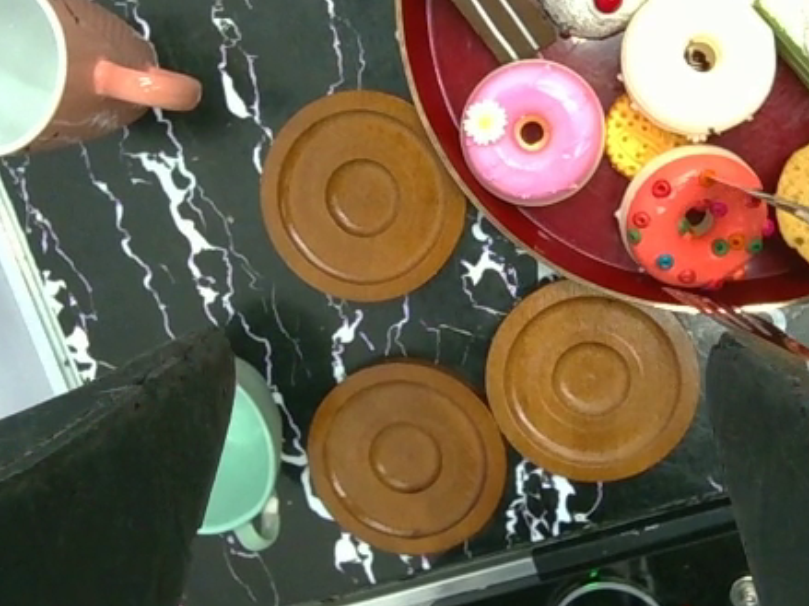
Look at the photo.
Operator: Should I advise someone starting from the pink doughnut at (535, 107) to search to the right in the image for the white doughnut at (697, 56)?
Robot: yes
Operator: If the pink doughnut at (535, 107) started tipping sideways toward the white doughnut at (697, 56), which side of the pink doughnut at (535, 107), right or left as the camera sees it, would need a brace?
Robot: right
